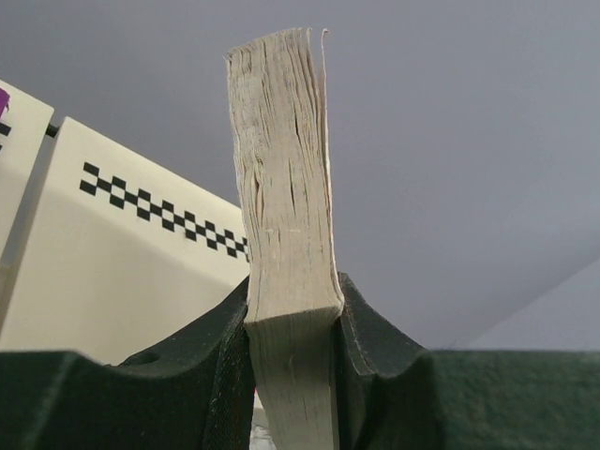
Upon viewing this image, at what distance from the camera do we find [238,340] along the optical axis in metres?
0.091

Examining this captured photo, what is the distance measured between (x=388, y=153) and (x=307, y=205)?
1.550 feet

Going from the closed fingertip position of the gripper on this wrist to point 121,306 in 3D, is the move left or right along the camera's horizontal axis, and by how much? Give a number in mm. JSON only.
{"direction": "left", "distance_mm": 119}

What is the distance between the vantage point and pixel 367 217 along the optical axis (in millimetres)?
618

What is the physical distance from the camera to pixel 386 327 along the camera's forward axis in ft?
0.300

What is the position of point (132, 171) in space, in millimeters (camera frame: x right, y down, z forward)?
(-155, -50, 384)

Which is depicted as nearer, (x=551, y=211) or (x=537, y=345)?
(x=551, y=211)

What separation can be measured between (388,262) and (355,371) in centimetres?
63.8

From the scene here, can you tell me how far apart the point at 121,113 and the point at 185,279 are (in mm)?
255

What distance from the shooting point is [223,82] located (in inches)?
18.77

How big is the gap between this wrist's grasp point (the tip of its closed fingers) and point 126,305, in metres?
0.179

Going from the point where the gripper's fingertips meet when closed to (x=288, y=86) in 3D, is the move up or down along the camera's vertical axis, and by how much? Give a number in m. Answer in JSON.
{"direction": "up", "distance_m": 0.058}

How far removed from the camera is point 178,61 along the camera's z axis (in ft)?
1.501

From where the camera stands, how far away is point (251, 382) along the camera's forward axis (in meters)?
0.103

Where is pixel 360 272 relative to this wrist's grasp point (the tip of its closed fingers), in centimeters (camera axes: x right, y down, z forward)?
(10.5, 6.0, 54.0)

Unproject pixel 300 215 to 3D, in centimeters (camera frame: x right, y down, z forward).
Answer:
(0.0, -0.3, 10.6)

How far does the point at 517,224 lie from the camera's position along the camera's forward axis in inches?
26.17

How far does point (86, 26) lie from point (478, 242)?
62.8 cm

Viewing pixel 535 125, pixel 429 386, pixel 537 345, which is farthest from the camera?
pixel 537 345

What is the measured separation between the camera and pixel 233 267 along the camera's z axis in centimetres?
40.5

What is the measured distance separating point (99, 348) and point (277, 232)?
0.192 meters

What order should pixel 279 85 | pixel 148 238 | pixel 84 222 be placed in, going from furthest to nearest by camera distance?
1. pixel 148 238
2. pixel 84 222
3. pixel 279 85

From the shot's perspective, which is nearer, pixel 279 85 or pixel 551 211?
pixel 279 85

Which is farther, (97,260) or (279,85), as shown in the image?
(97,260)

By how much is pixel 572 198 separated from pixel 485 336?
0.348 metres

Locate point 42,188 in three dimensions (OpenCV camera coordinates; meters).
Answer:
(-0.184, -0.026, 0.296)

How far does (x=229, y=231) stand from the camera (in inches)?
17.33
